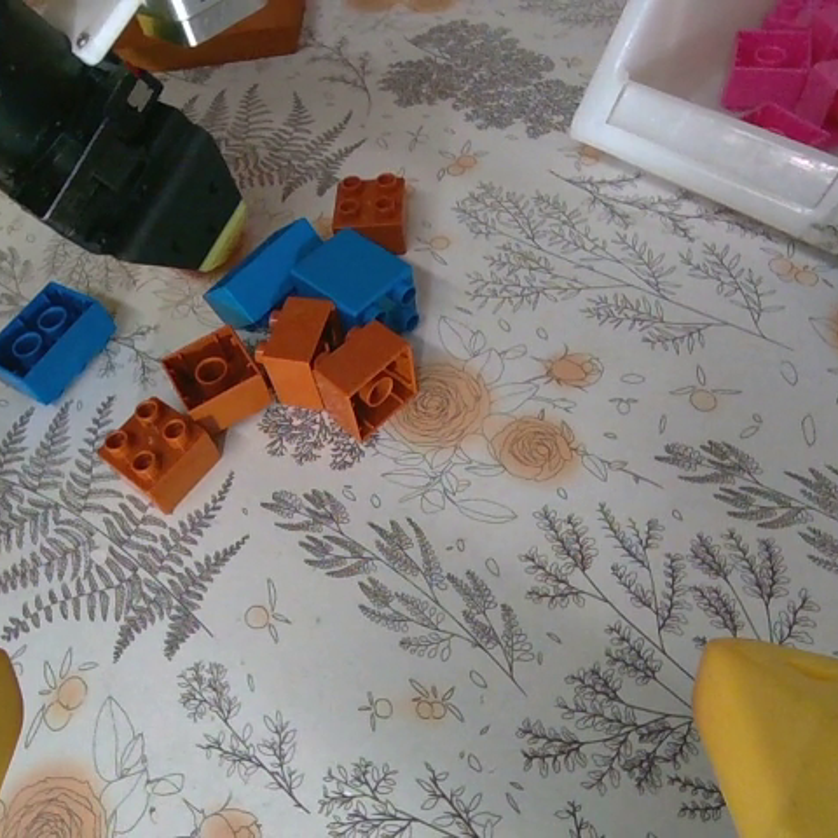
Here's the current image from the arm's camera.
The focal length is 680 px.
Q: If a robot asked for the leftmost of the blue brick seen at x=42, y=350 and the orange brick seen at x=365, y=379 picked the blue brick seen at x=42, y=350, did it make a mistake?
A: no
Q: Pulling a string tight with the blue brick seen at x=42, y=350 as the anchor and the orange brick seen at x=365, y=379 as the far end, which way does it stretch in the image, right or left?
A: right
